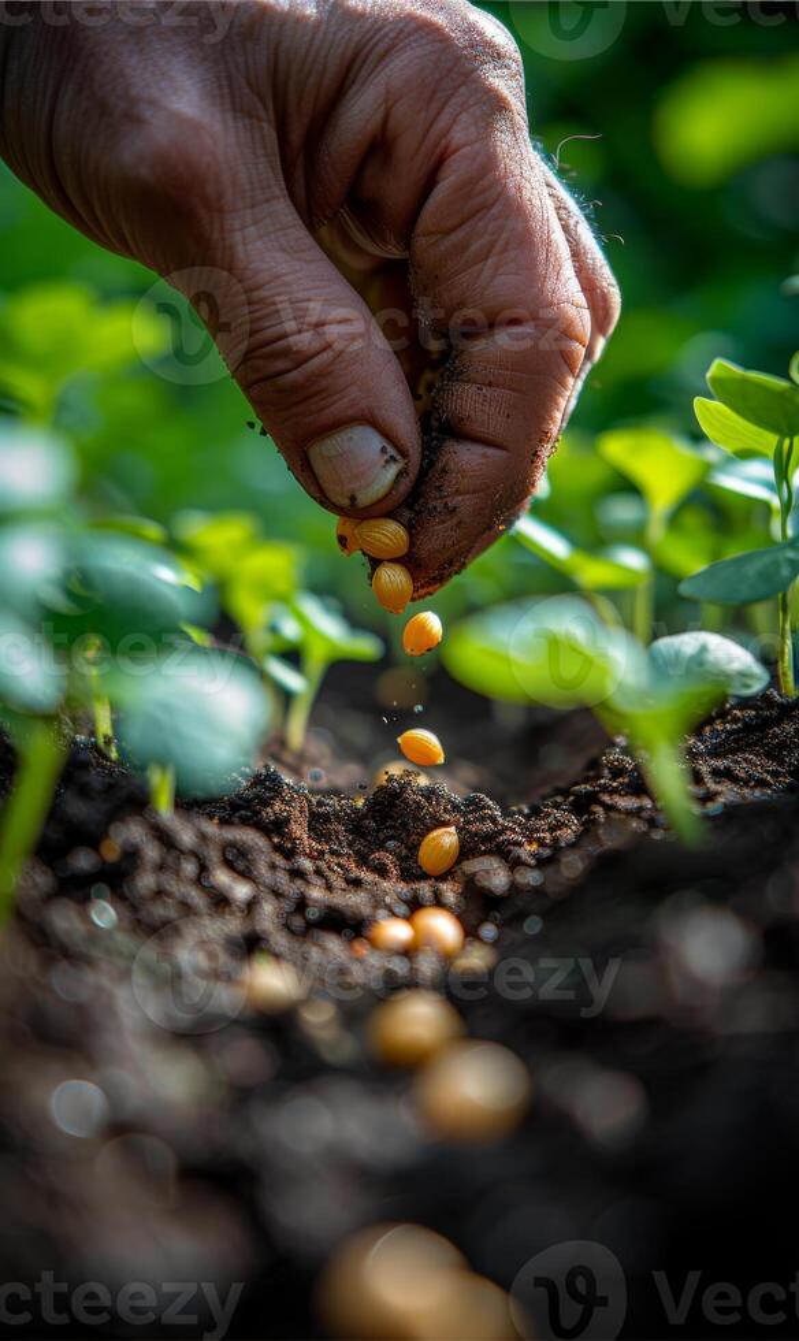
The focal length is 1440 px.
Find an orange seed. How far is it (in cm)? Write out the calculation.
Pixel: (412, 1028)
Edge pixels: (370, 1042), (457, 1013)
Size in the image = sqrt((457 - 370)**2 + (1042 - 1013)**2) = 92 px
True size ~ 1.1 cm
Depth = focal length * true size / size in the image = 1440 * 1.1 / 92 = 17.2 cm
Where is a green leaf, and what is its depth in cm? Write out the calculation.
Pixel: (542, 654)
Edge pixels: (442, 647), (645, 661)
Size in the image = sqrt((645 - 442)**2 + (661 - 647)**2) = 203 px
True size ~ 2.7 cm
Depth = focal length * true size / size in the image = 1440 * 2.7 / 203 = 19.2 cm
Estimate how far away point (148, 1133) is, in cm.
15.8
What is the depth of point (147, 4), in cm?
23.2
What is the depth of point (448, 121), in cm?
24.2
